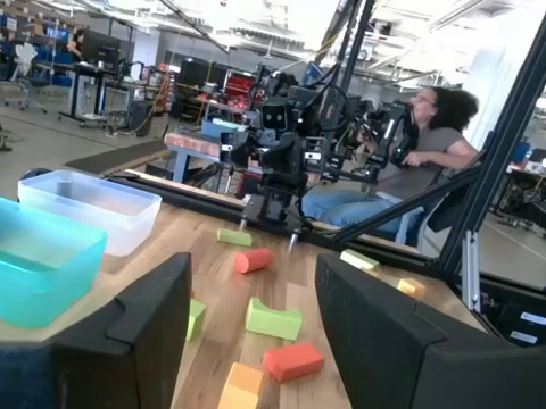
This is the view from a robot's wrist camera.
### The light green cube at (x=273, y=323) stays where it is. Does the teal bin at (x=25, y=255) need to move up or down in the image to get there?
down

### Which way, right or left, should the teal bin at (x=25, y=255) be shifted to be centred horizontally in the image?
right

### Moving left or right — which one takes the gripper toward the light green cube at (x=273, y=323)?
right

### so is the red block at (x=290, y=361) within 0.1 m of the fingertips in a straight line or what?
no

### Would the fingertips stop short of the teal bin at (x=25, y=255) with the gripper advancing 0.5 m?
no

